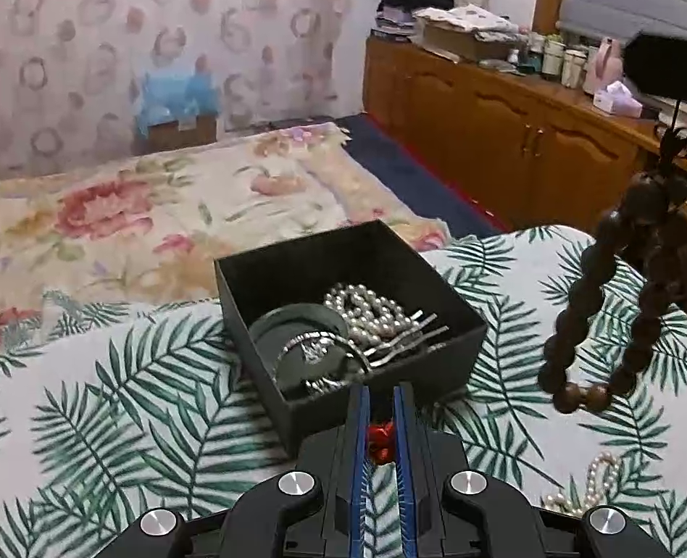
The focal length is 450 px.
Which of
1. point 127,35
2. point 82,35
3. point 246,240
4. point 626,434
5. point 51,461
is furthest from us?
point 127,35

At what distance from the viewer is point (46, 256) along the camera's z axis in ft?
2.728

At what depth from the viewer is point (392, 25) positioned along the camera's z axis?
76.56 inches

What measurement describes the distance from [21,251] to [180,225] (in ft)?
1.330

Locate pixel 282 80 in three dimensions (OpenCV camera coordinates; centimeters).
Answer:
(-30.7, -94.8, 198.2)

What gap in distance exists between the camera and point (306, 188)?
1.118 m

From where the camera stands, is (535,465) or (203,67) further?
(203,67)

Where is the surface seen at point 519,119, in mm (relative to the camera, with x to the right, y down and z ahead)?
(615, -570, 1426)

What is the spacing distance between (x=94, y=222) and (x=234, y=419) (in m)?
0.909

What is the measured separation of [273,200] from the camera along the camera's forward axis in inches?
41.85

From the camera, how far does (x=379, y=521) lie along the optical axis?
0.208 m

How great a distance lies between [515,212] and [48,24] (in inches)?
80.69

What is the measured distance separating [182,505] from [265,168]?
109.2cm

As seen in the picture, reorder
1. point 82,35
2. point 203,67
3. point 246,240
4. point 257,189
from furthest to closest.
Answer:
point 203,67
point 82,35
point 257,189
point 246,240

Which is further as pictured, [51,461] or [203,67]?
[203,67]

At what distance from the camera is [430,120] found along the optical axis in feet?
6.034

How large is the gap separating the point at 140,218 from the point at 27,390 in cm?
79.8

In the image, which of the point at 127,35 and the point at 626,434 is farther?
the point at 127,35

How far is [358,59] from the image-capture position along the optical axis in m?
2.134

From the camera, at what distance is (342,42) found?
6.676 feet

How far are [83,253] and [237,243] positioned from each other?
0.352 metres

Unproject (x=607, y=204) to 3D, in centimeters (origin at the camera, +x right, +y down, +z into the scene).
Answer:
(81.2, -23.5, 119.3)

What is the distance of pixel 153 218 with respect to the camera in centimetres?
97.8
